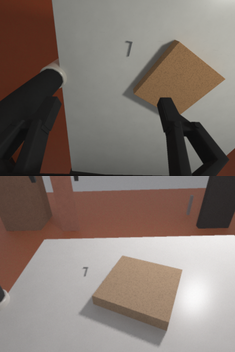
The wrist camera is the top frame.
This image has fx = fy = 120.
From where this photo was taken, how far away is the spot at column 214, row 30?
[a] 1091 millimeters
[b] 612 millimeters
[c] 343 millimeters

c

Depth of the box near column 178, row 78 from the viewer?
[a] 191 millimeters
[b] 95 millimeters
[c] 387 millimeters
[d] 782 millimeters

c

What's the camera's distance to the hex key near column 130, row 47?
[a] 371 millimeters
[b] 1144 millimeters
[c] 540 millimeters
[d] 786 millimeters

a

Can you tell me whether the spot at column 107, row 174 or the spot at column 155, row 121 is closer to the camera?
[a] the spot at column 107, row 174
[b] the spot at column 155, row 121

b

What depth does the camera see the spot at column 105, row 109 at?
[a] 991 millimeters
[b] 515 millimeters

b

whats closer to the camera the spot at column 205, row 115 or the spot at column 81, row 142
[a] the spot at column 81, row 142
[b] the spot at column 205, row 115

b

Where along the depth axis is the spot at column 66, row 67, counting from the camera?
[a] 261 millimeters
[b] 419 millimeters

b

How far is the hex key near column 130, row 47 away from the box near column 178, row 78?
[a] 57 millimeters
[b] 104 millimeters
[c] 31 millimeters
[d] 188 millimeters

d

